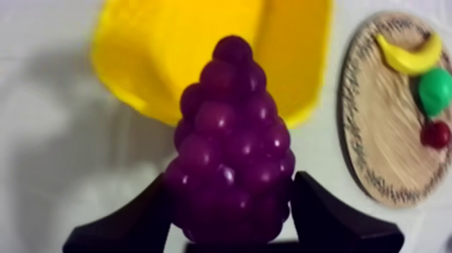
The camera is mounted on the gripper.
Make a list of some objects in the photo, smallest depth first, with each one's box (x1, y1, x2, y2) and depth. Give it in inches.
- yellow plastic bowl: [91, 0, 332, 127]; 11.2 in
- green toy fruit: [418, 67, 452, 117]; 12.0 in
- yellow toy banana: [376, 33, 442, 76]; 12.4 in
- red toy fruit: [421, 121, 451, 149]; 12.9 in
- round wooden board: [338, 13, 452, 208]; 13.6 in

